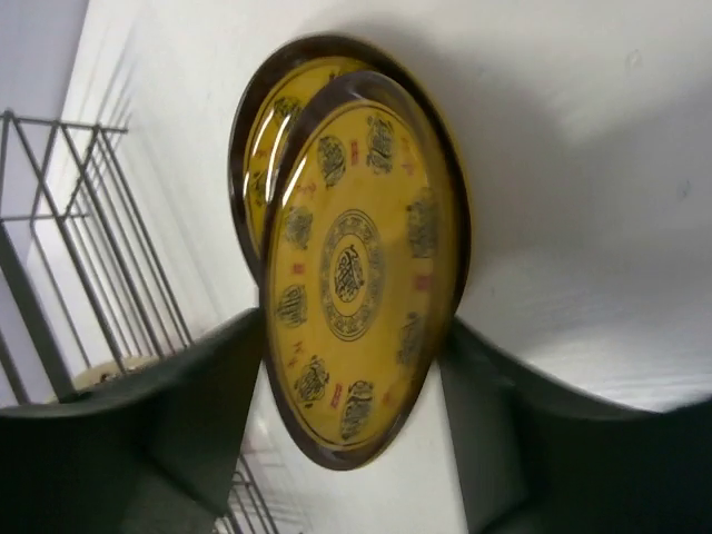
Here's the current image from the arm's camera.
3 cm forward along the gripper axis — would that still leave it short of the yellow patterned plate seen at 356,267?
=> No
